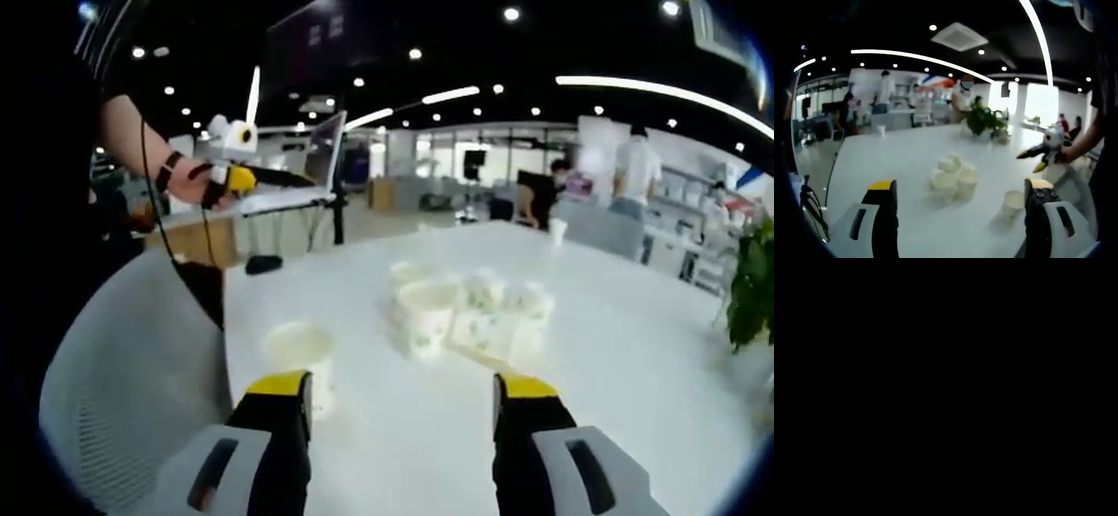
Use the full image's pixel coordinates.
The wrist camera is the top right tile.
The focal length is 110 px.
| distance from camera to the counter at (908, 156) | 56 centimeters |
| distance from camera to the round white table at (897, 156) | 54 centimeters |
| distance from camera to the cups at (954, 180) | 30 centimeters |
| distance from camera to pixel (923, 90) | 525 centimeters |
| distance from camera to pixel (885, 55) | 321 centimeters |
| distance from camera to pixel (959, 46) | 219 centimeters |
